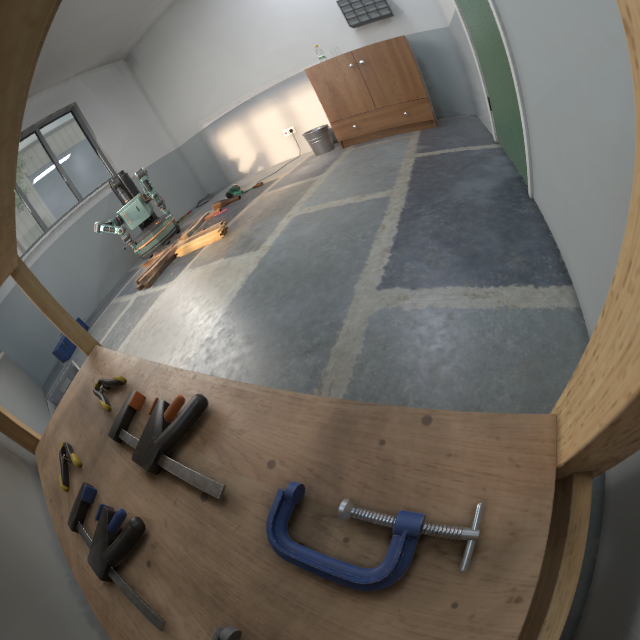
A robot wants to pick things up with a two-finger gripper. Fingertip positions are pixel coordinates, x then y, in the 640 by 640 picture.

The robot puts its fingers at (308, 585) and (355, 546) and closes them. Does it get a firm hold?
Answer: Yes

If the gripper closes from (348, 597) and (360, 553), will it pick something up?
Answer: Yes

